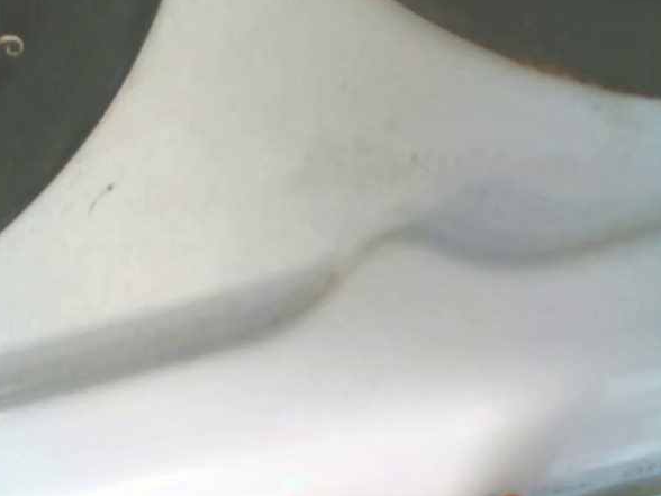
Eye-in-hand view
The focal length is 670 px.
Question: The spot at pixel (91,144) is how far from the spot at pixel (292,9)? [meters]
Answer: 0.046 m

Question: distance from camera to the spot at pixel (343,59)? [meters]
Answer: 0.126 m

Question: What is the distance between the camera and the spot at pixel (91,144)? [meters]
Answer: 0.129 m

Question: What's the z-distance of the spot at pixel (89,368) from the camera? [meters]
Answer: 0.122 m

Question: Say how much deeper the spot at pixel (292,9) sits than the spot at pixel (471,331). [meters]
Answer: 0.024 m

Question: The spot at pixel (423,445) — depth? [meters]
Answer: 0.109 m

